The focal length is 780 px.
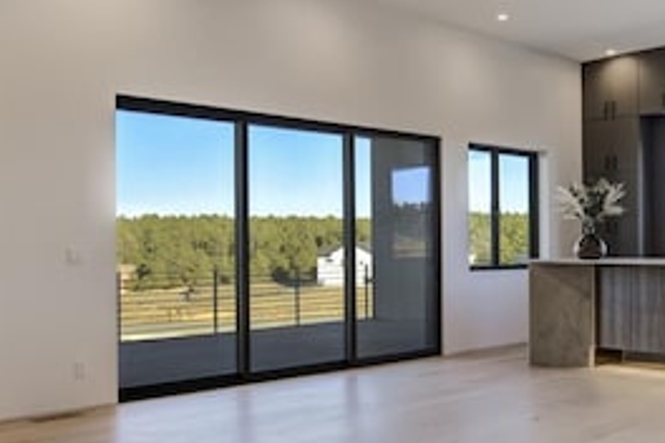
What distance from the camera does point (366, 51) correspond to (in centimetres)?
722

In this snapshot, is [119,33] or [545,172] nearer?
[119,33]

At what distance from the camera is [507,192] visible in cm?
860

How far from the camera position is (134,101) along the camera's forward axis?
594cm

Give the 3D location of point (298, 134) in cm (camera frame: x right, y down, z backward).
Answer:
(-26, -74, -682)

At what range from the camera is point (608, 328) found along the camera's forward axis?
21.7 feet

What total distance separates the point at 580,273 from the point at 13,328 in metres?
4.53

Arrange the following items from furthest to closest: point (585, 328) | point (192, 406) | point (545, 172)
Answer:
point (545, 172), point (585, 328), point (192, 406)

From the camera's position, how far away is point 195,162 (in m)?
6.23

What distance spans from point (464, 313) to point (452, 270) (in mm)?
488

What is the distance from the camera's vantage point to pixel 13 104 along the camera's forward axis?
534 cm

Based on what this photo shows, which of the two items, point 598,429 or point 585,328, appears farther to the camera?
point 585,328

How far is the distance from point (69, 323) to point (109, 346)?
0.32 meters

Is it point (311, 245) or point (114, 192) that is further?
point (311, 245)

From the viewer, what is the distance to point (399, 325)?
7.46m

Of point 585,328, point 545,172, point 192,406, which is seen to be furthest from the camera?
point 545,172

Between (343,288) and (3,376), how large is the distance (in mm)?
2860

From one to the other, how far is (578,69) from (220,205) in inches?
204

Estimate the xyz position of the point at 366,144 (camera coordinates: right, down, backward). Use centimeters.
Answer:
(34, -70, -727)

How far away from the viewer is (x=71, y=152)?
18.3ft

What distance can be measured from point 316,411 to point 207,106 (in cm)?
253

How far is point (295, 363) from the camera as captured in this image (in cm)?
671

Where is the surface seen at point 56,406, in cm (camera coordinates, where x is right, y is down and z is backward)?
(-182, 126, -543)
